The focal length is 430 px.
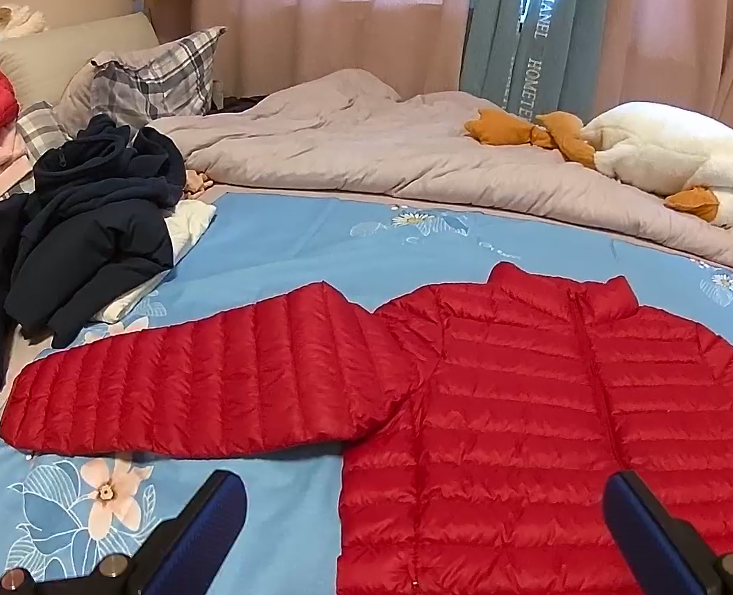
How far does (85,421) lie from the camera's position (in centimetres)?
31.9

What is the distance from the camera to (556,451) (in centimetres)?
29.0

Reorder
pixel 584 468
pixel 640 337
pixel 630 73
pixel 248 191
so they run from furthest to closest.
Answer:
pixel 630 73
pixel 248 191
pixel 640 337
pixel 584 468

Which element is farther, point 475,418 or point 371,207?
point 371,207

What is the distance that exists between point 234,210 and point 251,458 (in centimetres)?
52.0

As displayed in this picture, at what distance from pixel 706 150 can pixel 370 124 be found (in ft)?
2.62

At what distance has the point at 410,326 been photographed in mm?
420

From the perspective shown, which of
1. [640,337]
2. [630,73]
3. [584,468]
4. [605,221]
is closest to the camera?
[584,468]

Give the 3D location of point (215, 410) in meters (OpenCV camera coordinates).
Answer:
(-0.129, 0.090, 0.334)

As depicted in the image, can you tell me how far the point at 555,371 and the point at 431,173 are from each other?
491 millimetres

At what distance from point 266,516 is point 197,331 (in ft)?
0.65

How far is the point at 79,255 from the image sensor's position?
451 millimetres

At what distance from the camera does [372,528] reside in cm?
24.6

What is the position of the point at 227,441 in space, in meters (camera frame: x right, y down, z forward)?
(-0.114, 0.110, 0.314)

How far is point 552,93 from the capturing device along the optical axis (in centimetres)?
123.9

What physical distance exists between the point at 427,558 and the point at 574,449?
6.02 inches

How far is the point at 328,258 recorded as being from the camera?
577mm

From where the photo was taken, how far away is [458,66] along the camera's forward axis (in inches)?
49.49

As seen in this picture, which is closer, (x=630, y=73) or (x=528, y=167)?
(x=528, y=167)

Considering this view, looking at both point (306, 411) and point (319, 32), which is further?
point (319, 32)

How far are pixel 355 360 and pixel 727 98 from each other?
62.75 inches

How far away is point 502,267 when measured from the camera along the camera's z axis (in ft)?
1.62

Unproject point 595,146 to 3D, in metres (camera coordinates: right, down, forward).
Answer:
(0.505, -0.365, 0.833)
